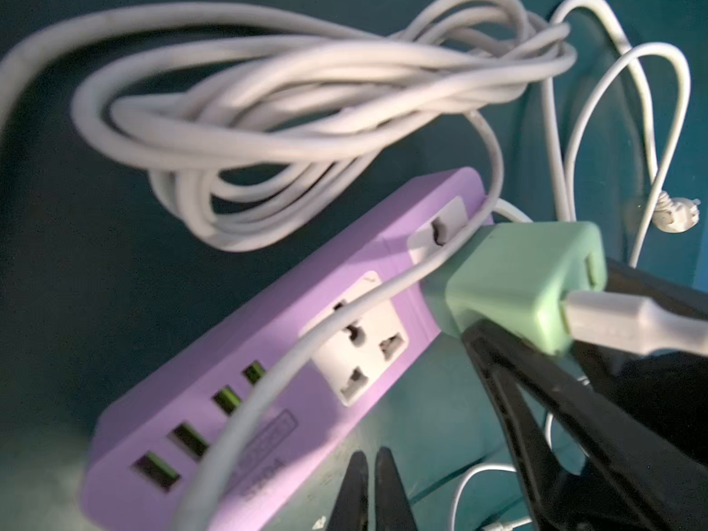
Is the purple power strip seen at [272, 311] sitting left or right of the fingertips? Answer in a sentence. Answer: The side of the gripper that the purple power strip seen at [272, 311] is on is the left.
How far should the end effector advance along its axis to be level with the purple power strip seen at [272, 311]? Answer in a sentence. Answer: To be level with the purple power strip seen at [272, 311], the gripper must still advance 0.018 m.
